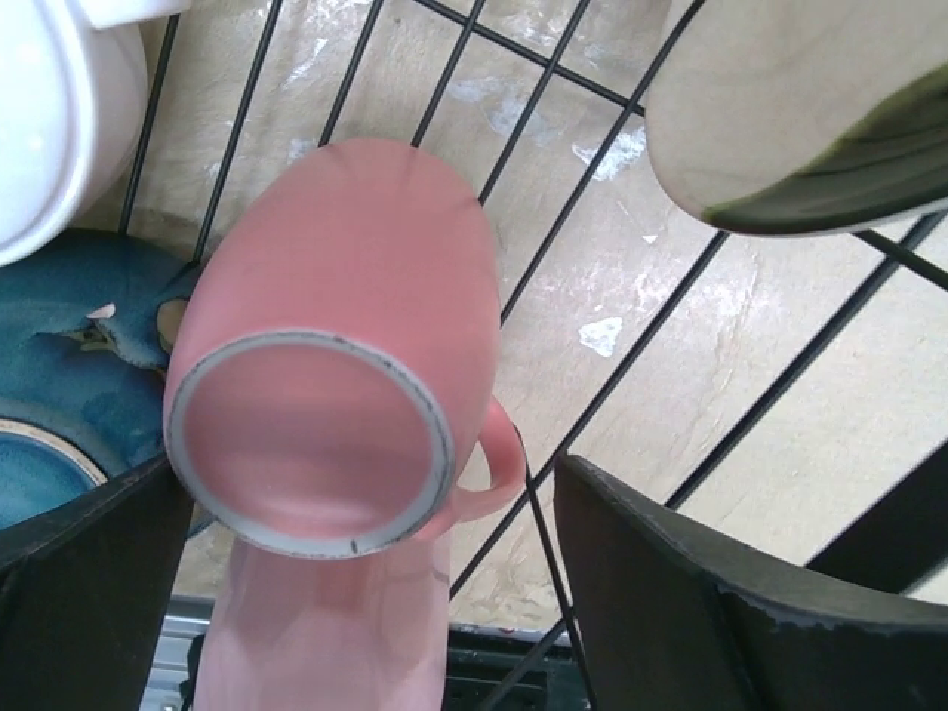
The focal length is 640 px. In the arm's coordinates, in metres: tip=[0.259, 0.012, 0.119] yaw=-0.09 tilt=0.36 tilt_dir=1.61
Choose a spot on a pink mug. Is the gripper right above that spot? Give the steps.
Pink mug: at (338, 326)
Where the gripper would land: (372, 464)
Error right in the image ≈ -0.004 m
Error up in the image ≈ 0.043 m
Image right, in the arm's axes = (cos(yaw), sin(yaw)) = (cos(-0.09), sin(-0.09)) = (0.996, -0.090)
Image up, in the arm's axes = (-sin(yaw), cos(yaw)) = (0.090, 0.996)
Move = error right × image right + error up × image up = -0.004 × (0.996, -0.090) + 0.043 × (0.090, 0.996) = (0.000, 0.043) m
New position = tip + move = (0.259, 0.012) + (0.000, 0.043) = (0.259, 0.055) m
Length of the move = √(0.000² + 0.043²) = 0.043 m
Lined up (within 0.02 m)? 0.043 ≥ 0.02, so no
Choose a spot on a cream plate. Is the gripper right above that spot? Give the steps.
Cream plate: at (806, 104)
Where the gripper would land: (372, 464)
Error right in the image ≈ 0.098 m
Error up in the image ≈ 0.075 m
Image right, in the arm's axes = (cos(yaw), sin(yaw)) = (cos(-0.09), sin(-0.09)) = (0.996, -0.090)
Image up, in the arm's axes = (-sin(yaw), cos(yaw)) = (0.090, 0.996)
Move = error right × image right + error up × image up = 0.098 × (0.996, -0.090) + 0.075 × (0.090, 0.996) = (0.104, 0.066) m
New position = tip + move = (0.259, 0.012) + (0.104, 0.066) = (0.363, 0.078) m
Length of the move = √(0.104² + 0.066²) = 0.123 m
Lined up (within 0.02 m)? 0.123 ≥ 0.02, so no
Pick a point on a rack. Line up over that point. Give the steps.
Rack: at (642, 348)
Where the gripper would land: (372, 464)
Error right in the image ≈ 0.098 m
Error up in the image ≈ -0.024 m, ignoring height (the point only appears above the landing spot because of the viewpoint)
Image right, in the arm's axes = (cos(yaw), sin(yaw)) = (cos(-0.09), sin(-0.09)) = (0.996, -0.090)
Image up, in the arm's axes = (-sin(yaw), cos(yaw)) = (0.090, 0.996)
Move = error right × image right + error up × image up = 0.098 × (0.996, -0.090) + (-0.024) × (0.090, 0.996) = (0.095, -0.033) m
New position = tip + move = (0.259, 0.012) + (0.095, -0.033) = (0.354, -0.021) m
Length of the move = √(0.095² + (-0.033)²) = 0.101 m
Lined up before the move (within 0.02 m)? 0.101 ≥ 0.02, so no
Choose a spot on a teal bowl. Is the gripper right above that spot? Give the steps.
Teal bowl: at (12, 400)
Where the gripper would land: (372, 464)
Error right in the image ≈ -0.101 m
Error up in the image ≈ -0.001 m
Image right, in the arm's axes = (cos(yaw), sin(yaw)) = (cos(-0.09), sin(-0.09)) = (0.996, -0.090)
Image up, in the arm's axes = (-sin(yaw), cos(yaw)) = (0.090, 0.996)
Move = error right × image right + error up × image up = -0.101 × (0.996, -0.090) + (-0.001) × (0.090, 0.996) = (-0.101, 0.008) m
New position = tip + move = (0.259, 0.012) + (-0.101, 0.008) = (0.158, 0.020) m
Length of the move = √((-0.101)² + 0.008²) = 0.101 m
Lined up (within 0.02 m)? 0.101 ≥ 0.02, so no
